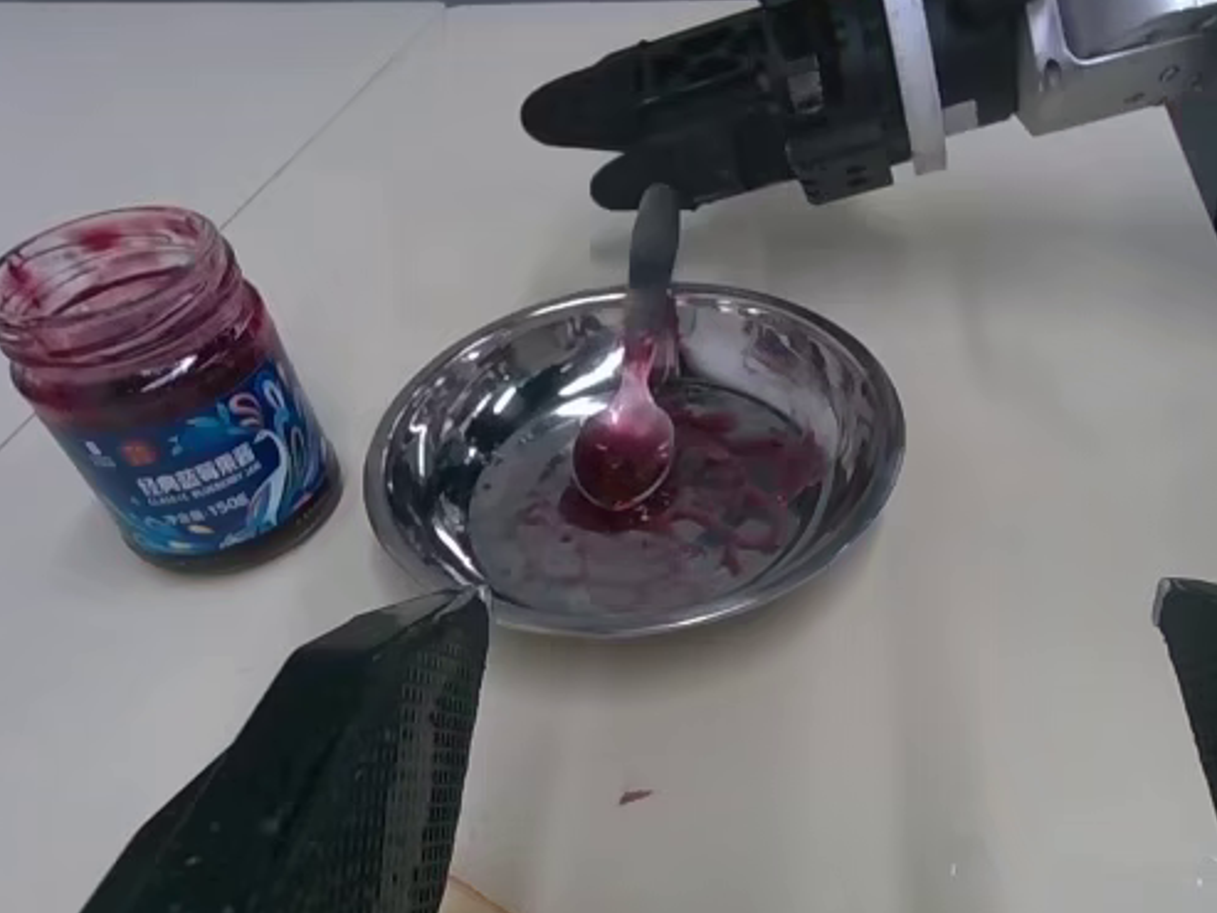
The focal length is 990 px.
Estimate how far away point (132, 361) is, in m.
0.22
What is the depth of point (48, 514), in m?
0.28
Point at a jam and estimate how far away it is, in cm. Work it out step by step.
Location: (137, 334)
Edges: (70, 222), (262, 559)
Size in pixels = sqrt((262 - 70)^2 + (559 - 222)^2) = 388 px
Actual size: about 9.2 cm
Distance = focal length * actual size / size in pixels = 990 * 9.2 / 388 = 23.5 cm
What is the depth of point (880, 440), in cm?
24.6
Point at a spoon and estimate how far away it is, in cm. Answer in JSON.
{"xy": [625, 445], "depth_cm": 26.4}
